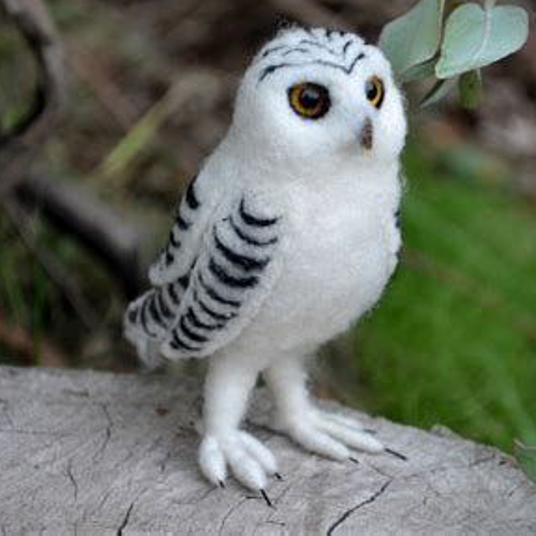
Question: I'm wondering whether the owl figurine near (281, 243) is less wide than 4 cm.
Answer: No

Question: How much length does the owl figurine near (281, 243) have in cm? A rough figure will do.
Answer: 15

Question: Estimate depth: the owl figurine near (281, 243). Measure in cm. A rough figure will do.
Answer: 60

